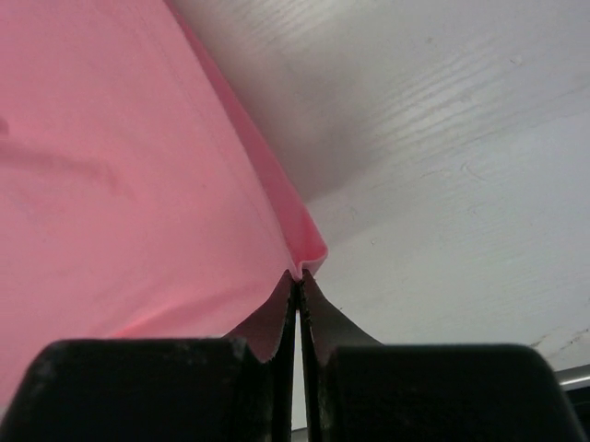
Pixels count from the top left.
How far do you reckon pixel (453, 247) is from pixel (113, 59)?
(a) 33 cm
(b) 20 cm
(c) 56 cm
(b)

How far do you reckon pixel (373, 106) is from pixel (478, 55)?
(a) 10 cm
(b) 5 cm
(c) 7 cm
(b)

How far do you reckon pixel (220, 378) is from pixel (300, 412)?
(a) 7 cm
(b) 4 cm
(a)

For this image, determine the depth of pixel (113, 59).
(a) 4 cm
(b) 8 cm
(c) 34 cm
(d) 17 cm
(d)

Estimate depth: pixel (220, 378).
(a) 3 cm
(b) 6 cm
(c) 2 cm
(a)

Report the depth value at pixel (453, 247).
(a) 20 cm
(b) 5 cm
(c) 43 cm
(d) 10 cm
(a)

